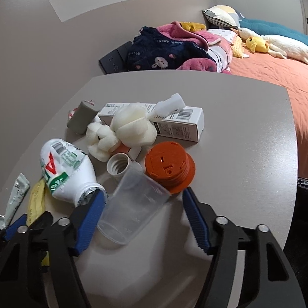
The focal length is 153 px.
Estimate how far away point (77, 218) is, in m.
0.077
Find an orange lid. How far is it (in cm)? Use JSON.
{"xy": [170, 169], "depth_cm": 11.4}
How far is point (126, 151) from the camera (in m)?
0.155
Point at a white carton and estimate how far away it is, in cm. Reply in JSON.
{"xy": [179, 125], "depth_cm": 14.7}
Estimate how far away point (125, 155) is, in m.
0.145
